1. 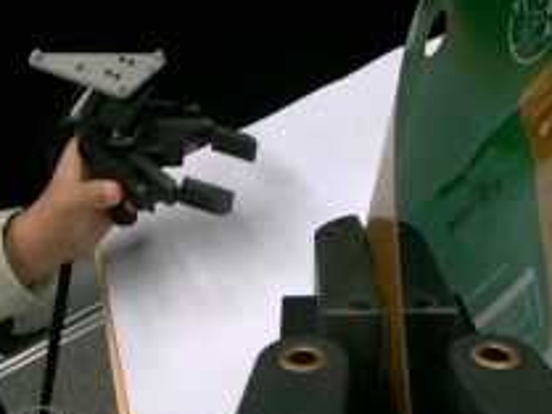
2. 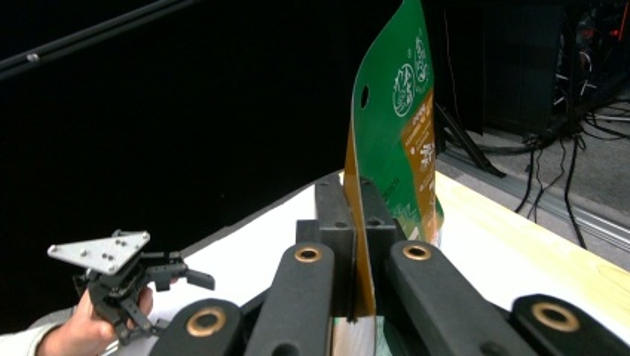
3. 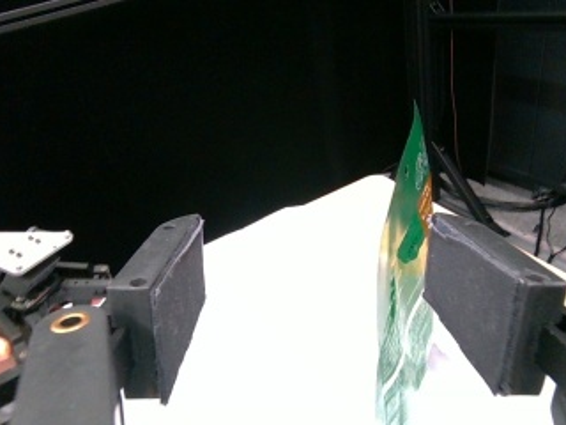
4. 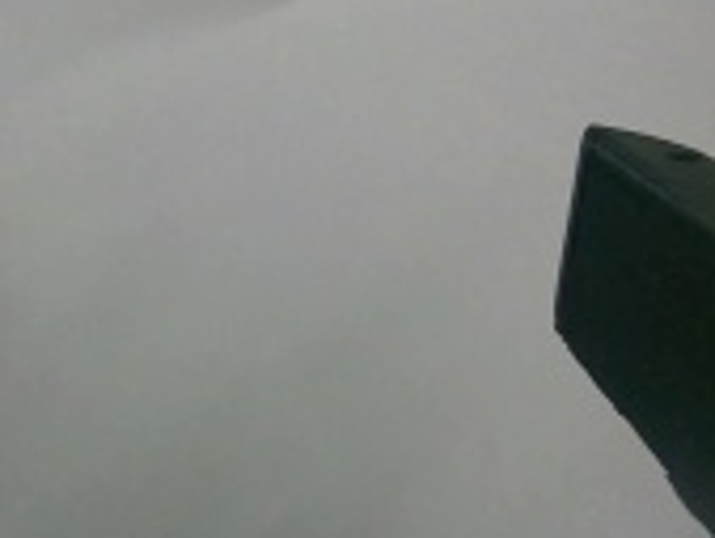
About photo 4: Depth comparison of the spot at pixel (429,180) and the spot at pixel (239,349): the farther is the spot at pixel (429,180).
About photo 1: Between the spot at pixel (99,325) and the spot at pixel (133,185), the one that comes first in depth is the spot at pixel (133,185).
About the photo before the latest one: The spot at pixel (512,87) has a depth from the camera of 145.1 cm.
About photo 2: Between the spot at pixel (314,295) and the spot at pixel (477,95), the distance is 175.5 cm.
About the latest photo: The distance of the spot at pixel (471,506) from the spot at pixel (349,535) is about 2.2 cm.
